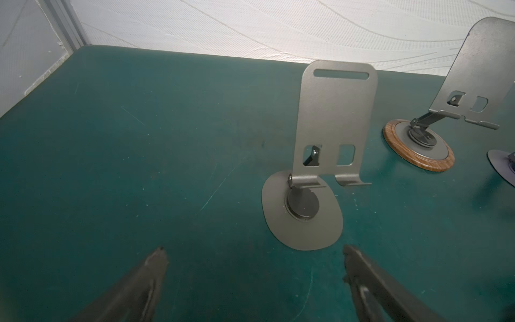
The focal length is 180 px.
Input: Sideways adjustment for the grey stand seen at (301, 207)? (in centimeters) Round it.
Output: 5 centimeters to the right.
Input: How much does the wrist need to advance for the fingertips to be even with the grey stand seen at (301, 207)? (in centimeters) Round it.
Output: About 8 centimeters.
